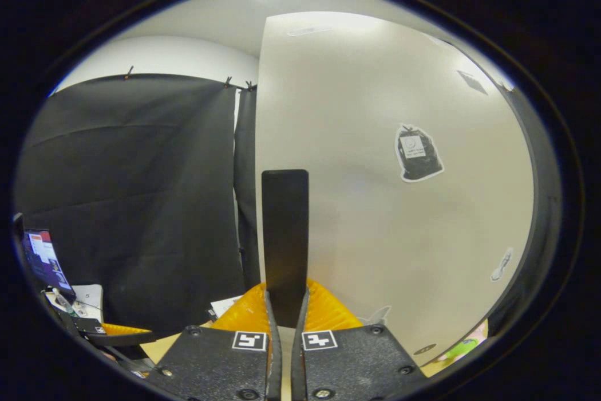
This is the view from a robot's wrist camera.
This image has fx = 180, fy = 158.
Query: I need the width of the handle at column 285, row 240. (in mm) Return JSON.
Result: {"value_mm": 28}
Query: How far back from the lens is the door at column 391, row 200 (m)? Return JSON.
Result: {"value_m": 0.116}
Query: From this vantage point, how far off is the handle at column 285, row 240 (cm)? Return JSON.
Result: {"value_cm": 11.0}
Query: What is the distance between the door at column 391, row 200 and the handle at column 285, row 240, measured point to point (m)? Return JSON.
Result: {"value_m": 0.082}
